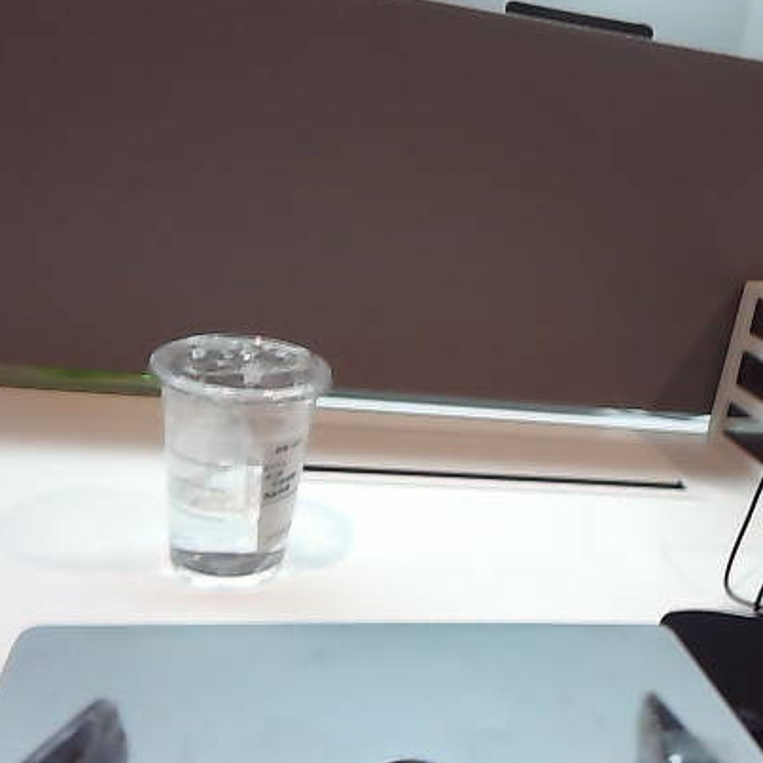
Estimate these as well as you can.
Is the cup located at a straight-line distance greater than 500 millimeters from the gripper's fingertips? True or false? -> false
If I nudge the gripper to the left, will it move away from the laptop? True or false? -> false
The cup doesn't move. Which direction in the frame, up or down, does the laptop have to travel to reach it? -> up
